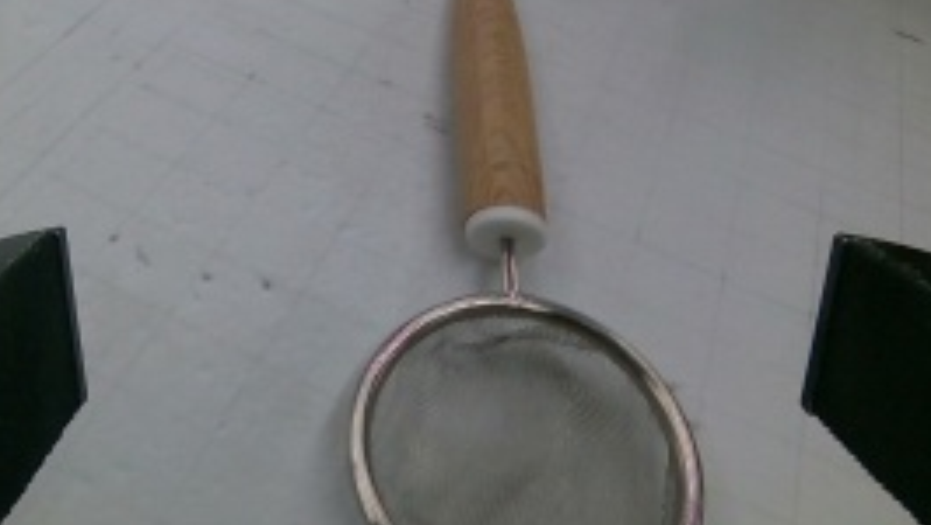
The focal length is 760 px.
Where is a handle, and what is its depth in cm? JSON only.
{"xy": [498, 159], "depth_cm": 18.9}
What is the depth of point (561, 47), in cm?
25.7
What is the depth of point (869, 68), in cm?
27.3
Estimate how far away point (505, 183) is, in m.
0.184
